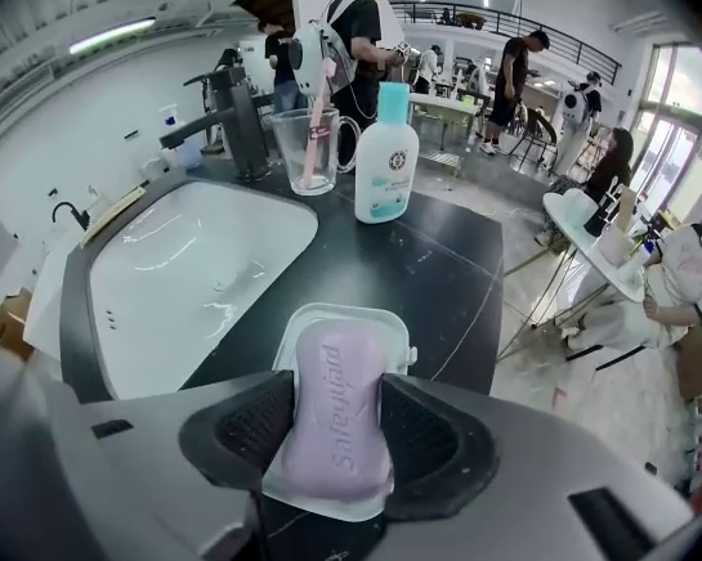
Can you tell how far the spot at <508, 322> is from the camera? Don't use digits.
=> Eighty-three centimetres.
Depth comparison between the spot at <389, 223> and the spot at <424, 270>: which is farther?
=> The spot at <389, 223>.
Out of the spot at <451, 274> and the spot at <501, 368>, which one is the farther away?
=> The spot at <501, 368>.
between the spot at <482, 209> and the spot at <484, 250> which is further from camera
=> The spot at <482, 209>.
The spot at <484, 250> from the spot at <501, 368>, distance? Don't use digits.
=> Seventy-nine centimetres.
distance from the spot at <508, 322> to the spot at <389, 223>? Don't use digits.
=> Ninety-seven centimetres.
